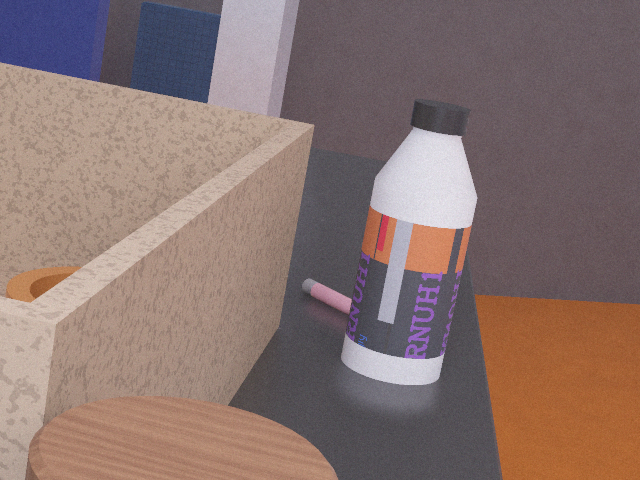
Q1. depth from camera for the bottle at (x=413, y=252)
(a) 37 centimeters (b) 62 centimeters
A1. b

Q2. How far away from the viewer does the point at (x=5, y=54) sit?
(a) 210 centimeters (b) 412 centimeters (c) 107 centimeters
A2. a

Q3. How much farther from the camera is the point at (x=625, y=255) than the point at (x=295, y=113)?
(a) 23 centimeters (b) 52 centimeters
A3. b

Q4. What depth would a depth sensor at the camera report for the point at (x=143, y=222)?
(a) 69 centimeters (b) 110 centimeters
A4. a

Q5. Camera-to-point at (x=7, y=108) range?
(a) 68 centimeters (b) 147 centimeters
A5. a

